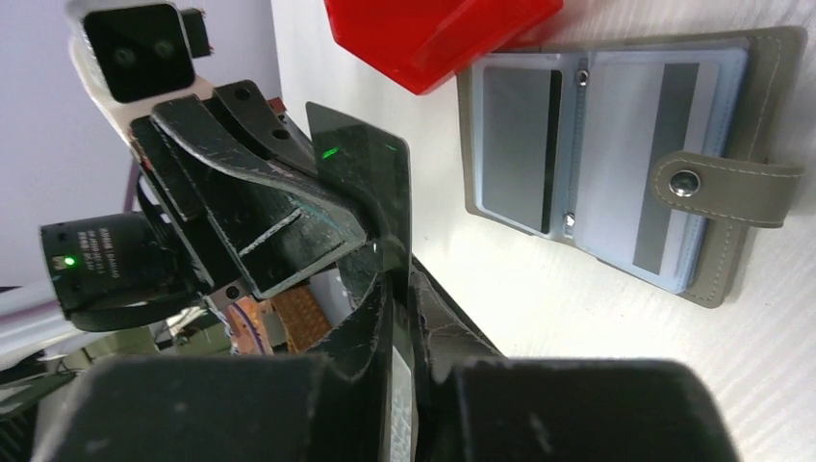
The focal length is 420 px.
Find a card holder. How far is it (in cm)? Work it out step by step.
Location: (587, 115)
Edge pixels: (628, 40), (647, 280)
Size in the image = √((647 − 628)² + (280 − 40)²) = 241 px
True size ≈ 10.5 cm
Distance from the camera = focal length × true size / size in the image = 420 × 10.5 / 241 = 18.3 cm
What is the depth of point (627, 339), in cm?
21.6
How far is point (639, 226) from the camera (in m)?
0.185
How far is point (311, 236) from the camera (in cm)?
16.8
